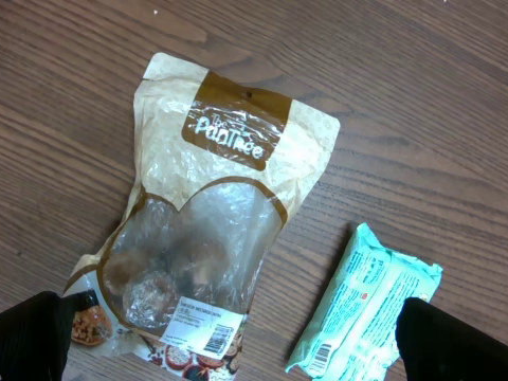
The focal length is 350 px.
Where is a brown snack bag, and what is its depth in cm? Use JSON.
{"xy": [235, 143], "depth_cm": 25.2}
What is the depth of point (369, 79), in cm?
28.1
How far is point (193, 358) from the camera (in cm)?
24.9
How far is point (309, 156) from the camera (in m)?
0.27
